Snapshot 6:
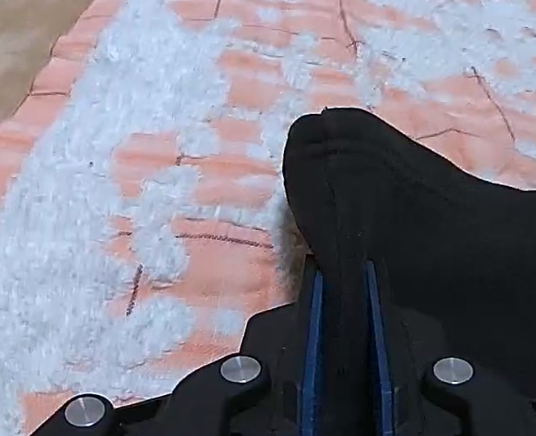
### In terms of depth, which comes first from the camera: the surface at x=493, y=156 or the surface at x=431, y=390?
surface at x=431, y=390

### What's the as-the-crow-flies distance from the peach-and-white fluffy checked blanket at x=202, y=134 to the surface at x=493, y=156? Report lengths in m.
0.132

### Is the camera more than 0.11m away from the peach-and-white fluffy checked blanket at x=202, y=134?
Yes.

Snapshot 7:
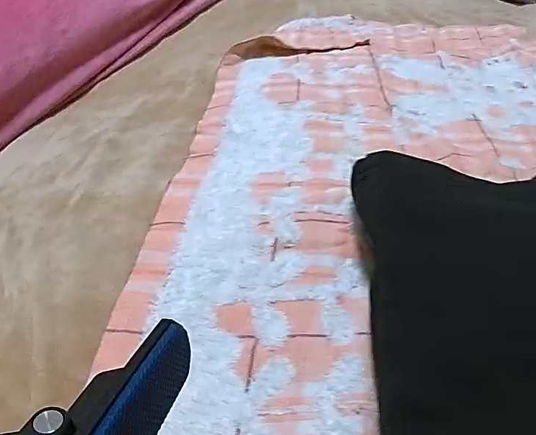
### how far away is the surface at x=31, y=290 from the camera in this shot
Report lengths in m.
0.243

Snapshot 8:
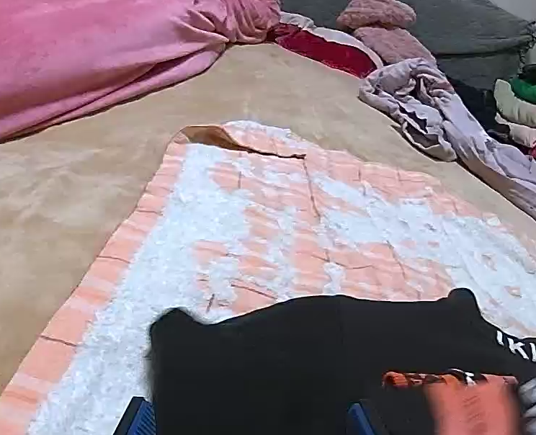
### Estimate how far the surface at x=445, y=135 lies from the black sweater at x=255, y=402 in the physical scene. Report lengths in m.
0.897

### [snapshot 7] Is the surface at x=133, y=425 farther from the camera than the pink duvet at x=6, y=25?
No.

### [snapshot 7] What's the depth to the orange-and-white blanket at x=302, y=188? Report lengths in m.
0.290

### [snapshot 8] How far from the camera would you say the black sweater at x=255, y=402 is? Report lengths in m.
0.191

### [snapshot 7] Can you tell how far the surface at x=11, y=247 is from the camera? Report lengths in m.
0.269

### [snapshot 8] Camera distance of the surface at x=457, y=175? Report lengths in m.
0.819

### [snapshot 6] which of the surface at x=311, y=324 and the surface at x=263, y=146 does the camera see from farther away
surface at x=263, y=146

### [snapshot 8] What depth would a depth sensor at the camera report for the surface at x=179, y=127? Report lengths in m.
0.536

